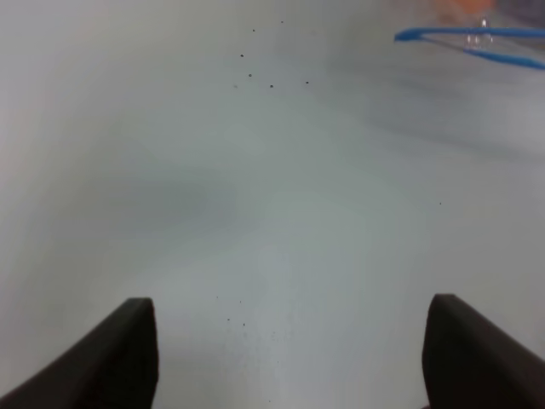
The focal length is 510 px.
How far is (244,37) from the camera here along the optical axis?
49.1 cm

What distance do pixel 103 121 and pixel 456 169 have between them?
0.294 m

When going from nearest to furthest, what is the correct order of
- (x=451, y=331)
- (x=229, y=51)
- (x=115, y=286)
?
(x=451, y=331)
(x=115, y=286)
(x=229, y=51)

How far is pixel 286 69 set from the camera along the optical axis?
47.4cm

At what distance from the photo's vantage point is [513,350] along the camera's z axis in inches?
3.74

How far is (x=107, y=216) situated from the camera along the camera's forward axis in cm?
38.4

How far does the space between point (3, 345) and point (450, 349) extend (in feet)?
1.001

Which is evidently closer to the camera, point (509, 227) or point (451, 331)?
point (451, 331)

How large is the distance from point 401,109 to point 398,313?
0.197 meters

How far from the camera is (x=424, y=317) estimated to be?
35.1 centimetres

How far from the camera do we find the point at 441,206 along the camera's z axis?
1.334 ft

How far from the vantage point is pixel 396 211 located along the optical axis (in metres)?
0.401

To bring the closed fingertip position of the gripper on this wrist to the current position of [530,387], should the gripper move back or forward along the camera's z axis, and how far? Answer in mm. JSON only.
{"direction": "back", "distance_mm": 42}

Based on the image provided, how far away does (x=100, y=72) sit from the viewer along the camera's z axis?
451 mm

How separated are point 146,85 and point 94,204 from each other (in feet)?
0.398

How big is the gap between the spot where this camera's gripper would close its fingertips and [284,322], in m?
0.225

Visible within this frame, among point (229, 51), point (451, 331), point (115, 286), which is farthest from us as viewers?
point (229, 51)

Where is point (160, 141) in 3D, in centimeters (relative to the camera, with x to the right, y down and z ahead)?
(-9.5, -5.4, 42.2)

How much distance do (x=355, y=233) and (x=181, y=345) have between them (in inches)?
5.86

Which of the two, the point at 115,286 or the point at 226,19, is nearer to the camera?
the point at 115,286

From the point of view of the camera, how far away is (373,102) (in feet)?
1.531

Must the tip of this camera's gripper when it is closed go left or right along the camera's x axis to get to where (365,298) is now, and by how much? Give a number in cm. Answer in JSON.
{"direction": "right", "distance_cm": 5.8}

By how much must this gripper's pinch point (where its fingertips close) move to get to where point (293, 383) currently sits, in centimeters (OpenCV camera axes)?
(0.7, 7.9, 19.8)

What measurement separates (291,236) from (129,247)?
11.7cm

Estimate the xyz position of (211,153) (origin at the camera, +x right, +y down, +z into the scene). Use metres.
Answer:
(-0.054, -0.044, 0.421)

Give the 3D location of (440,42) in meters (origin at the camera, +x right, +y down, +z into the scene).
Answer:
(0.161, -0.163, 0.514)
